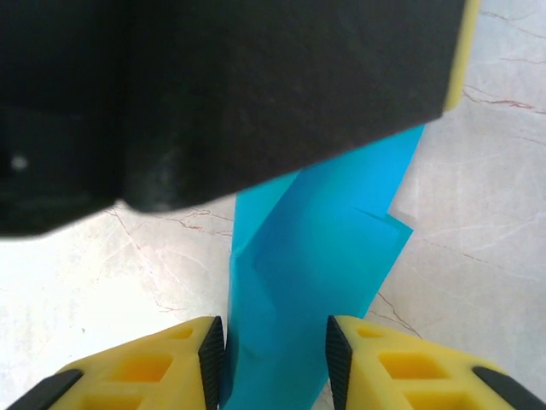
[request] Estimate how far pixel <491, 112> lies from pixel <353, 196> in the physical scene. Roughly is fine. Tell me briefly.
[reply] Straight line: 5 cm.
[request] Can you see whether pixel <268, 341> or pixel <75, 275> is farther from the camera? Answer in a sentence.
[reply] I think pixel <75, 275>.
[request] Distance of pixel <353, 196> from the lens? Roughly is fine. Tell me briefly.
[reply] 10 cm.
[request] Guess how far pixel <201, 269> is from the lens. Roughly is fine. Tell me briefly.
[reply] About 11 cm.
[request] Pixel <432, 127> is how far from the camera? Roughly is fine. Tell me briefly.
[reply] Maybe 10 cm.
